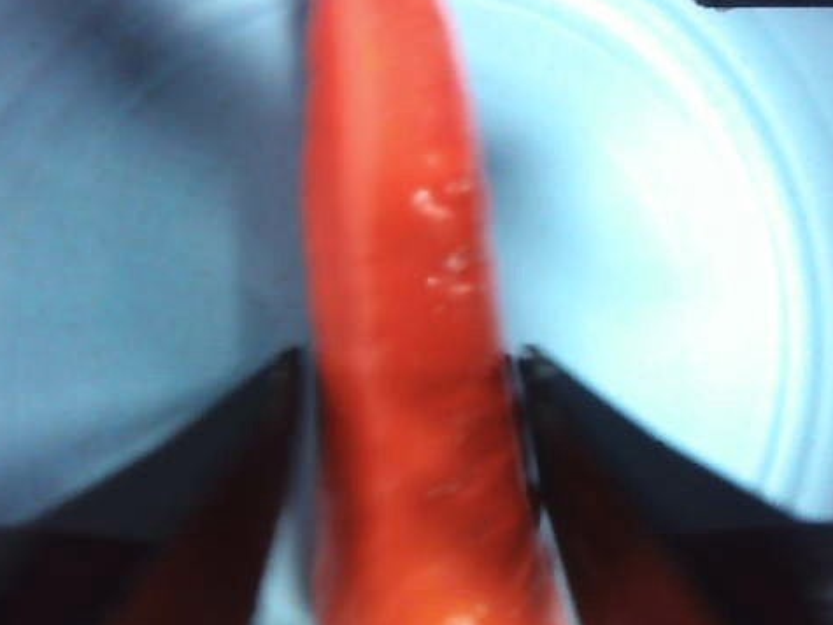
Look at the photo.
Question: What's the straight-line gap from fingertip to the plate located at (49, 230)? In mm, please. A rough figure will do.
Answer: About 66 millimeters from the plate located at (49, 230).

Question: In the wrist camera image, what side-to-side and up-down translation aligns the tool tip with the carrot located at (400, 248)? In mm, please. A rough figure will do.
Answer: 2 millimeters to the left and 22 millimeters up in the gripper frame.

Question: What depth does the camera see the carrot located at (400, 248) at? In mm, please. A rough figure will do.
Answer: Close to 126 millimeters.

